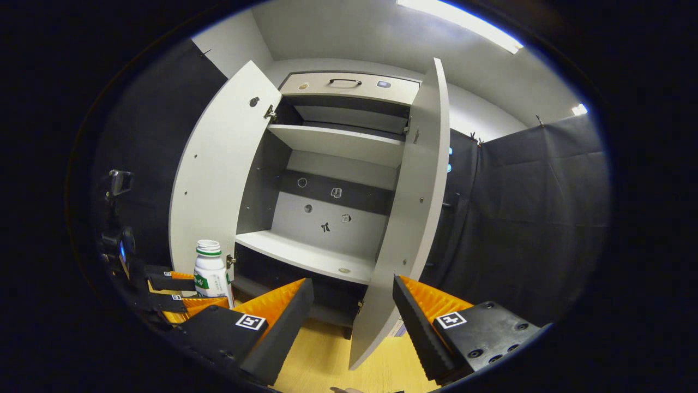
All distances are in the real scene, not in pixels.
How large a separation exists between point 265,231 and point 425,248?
2.236ft

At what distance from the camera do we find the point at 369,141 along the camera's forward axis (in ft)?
1.62

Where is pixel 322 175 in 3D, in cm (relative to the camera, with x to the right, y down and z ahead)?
(-12.1, -12.4, 73.8)

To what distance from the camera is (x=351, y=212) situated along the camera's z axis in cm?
72.2

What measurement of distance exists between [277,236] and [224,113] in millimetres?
567

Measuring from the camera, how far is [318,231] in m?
0.73

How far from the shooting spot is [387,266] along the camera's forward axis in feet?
1.03

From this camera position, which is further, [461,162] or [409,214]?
[461,162]

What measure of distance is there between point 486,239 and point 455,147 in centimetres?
71.5

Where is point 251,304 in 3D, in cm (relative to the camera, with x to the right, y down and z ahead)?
(-6.7, 7.9, 8.3)

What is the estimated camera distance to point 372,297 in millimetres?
354

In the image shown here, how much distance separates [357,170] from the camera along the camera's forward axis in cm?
72.5

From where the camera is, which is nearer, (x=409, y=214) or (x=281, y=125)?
(x=409, y=214)

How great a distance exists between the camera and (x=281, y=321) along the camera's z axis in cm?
7.1

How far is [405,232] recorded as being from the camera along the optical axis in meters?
0.27

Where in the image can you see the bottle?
(210,276)

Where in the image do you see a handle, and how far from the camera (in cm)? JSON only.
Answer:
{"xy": [346, 81], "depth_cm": 47.0}

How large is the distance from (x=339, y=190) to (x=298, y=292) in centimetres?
63.0

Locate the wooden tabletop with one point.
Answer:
(328, 360)

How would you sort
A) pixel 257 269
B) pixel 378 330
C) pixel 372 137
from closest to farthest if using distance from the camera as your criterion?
pixel 378 330, pixel 372 137, pixel 257 269
